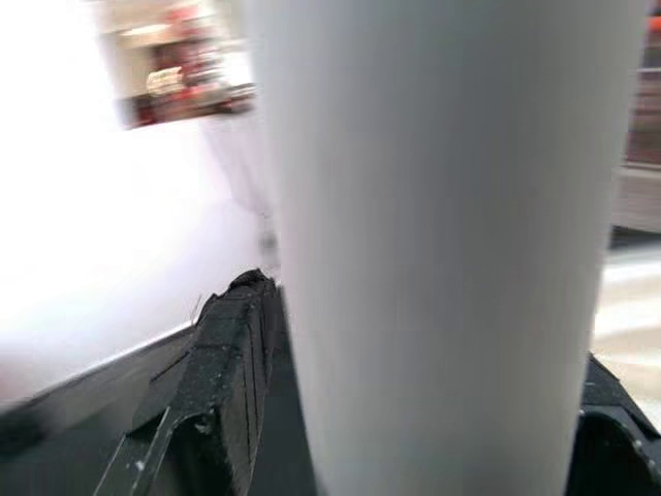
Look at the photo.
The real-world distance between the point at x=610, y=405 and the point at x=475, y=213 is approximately four centimetres.
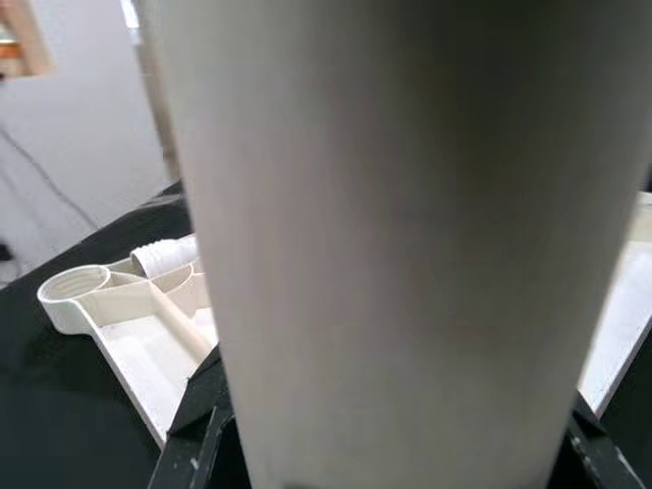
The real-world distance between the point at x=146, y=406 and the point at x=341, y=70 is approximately twenty-six centimetres.
